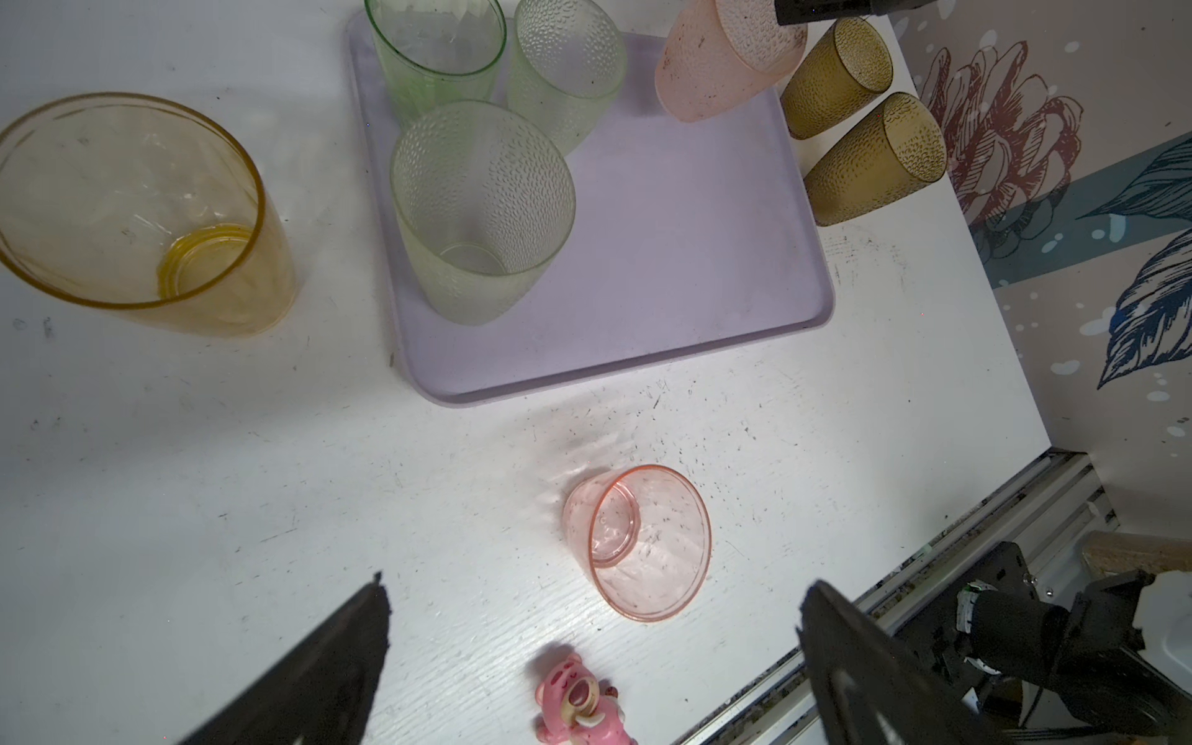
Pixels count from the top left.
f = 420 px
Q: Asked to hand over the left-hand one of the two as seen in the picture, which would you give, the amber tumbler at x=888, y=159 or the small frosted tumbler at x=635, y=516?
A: The small frosted tumbler.
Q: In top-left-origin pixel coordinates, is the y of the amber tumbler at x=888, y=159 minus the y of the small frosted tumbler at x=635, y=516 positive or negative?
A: Negative.
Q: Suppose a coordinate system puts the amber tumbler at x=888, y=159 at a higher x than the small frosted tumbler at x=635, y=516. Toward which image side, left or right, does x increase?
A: Right.
